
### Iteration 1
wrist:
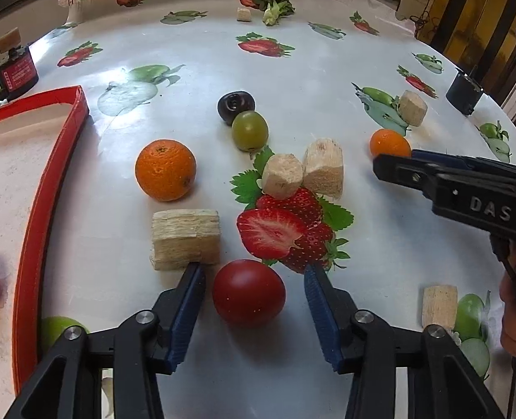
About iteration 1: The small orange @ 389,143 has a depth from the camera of 17.1 centimeters.

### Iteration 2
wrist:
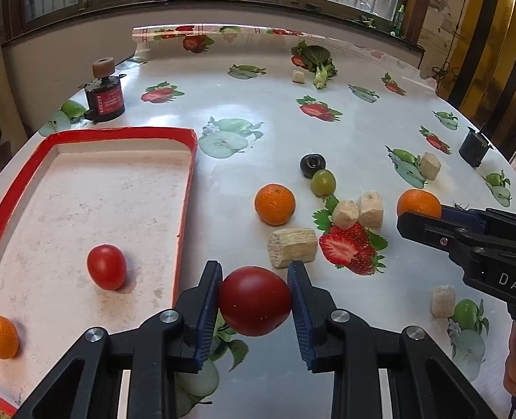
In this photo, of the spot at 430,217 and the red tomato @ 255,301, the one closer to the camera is the red tomato @ 255,301.
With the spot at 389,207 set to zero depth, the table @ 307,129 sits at 7.9 centimeters.
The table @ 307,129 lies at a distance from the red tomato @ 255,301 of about 29.7 centimeters.

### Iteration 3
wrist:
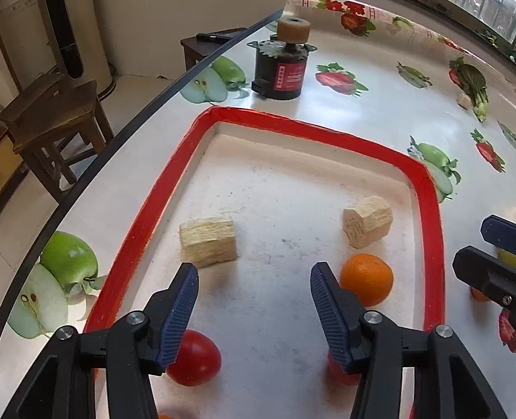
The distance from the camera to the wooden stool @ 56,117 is 66.8 centimeters.
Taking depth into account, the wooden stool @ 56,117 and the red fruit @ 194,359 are 98.7 centimeters apart.
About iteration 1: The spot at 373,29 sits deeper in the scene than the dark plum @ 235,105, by 28.8 centimeters.

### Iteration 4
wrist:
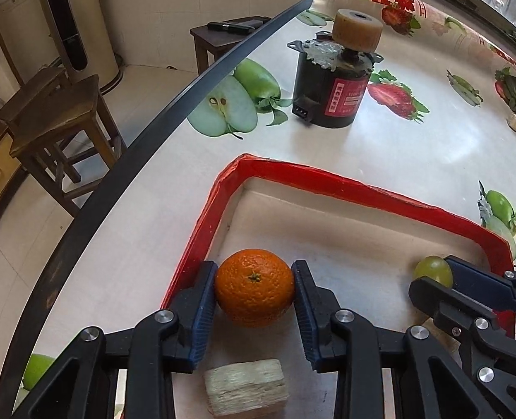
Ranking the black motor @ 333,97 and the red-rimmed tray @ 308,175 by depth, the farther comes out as the black motor.

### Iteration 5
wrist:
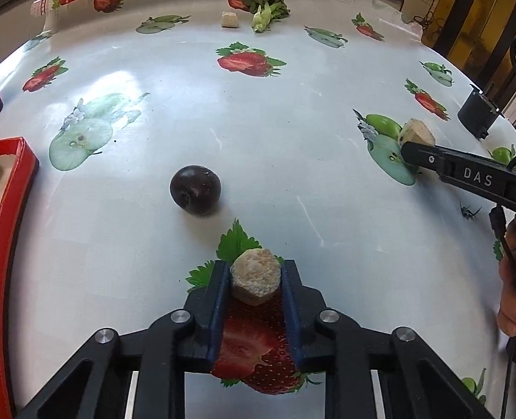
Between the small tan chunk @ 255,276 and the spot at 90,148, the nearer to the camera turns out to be the small tan chunk @ 255,276.
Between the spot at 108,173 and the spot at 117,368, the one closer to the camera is the spot at 117,368.
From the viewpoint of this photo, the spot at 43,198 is 13.0 centimeters away.
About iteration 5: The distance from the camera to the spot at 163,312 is 11.3 centimeters.
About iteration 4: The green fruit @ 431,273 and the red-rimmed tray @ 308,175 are 8.7 centimeters apart.
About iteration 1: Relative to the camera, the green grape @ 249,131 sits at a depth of 16.1 centimeters.
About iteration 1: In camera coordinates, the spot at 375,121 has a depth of 22.6 centimeters.
